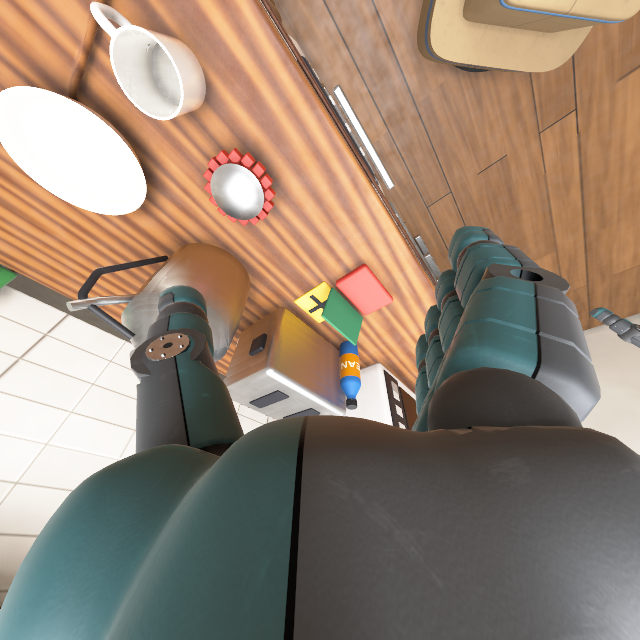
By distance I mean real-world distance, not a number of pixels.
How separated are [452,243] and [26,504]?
3.050ft

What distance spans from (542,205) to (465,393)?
184.3 cm

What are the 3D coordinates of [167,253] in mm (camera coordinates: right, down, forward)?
(-360, -157, 562)

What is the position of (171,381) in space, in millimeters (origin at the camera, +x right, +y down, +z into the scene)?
(-58, 24, 93)

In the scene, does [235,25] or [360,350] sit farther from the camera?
[360,350]

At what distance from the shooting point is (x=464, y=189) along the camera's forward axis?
1.260 metres

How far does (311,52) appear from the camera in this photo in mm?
933

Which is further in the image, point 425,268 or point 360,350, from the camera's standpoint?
point 360,350

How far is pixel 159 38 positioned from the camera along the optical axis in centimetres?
27.1

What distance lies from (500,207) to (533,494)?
1738 mm

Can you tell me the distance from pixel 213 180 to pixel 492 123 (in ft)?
4.366

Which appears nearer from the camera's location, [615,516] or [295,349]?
[615,516]

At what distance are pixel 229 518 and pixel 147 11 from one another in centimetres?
54.6

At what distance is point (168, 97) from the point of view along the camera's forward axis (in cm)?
36.0

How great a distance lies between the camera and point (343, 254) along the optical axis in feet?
1.793

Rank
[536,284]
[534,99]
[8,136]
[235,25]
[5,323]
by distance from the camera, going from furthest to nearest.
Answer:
1. [534,99]
2. [5,323]
3. [8,136]
4. [235,25]
5. [536,284]

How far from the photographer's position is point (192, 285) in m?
0.437

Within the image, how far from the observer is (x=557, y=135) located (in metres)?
1.087

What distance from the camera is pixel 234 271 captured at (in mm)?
533

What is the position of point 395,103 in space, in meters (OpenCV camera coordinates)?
(0.326, -0.936, 1.029)

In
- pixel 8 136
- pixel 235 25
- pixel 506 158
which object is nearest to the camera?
pixel 235 25

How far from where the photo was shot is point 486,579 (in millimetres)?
21

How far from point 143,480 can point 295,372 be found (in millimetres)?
538
